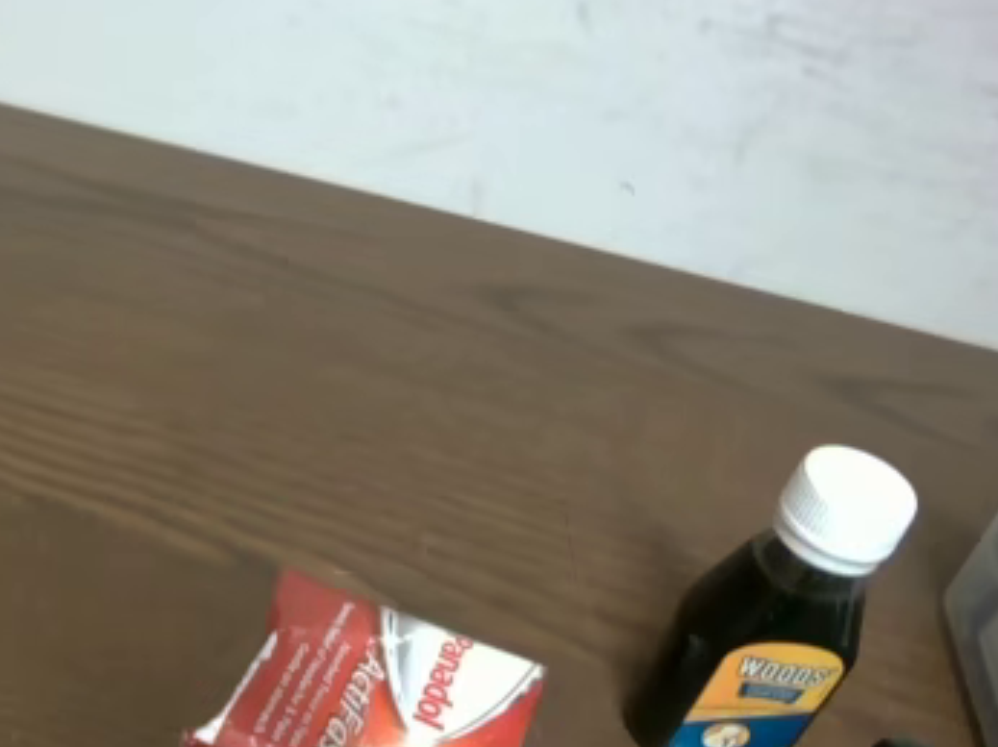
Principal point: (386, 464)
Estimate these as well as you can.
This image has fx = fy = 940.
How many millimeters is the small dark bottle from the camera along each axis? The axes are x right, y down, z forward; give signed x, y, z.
(104, 56, 262)
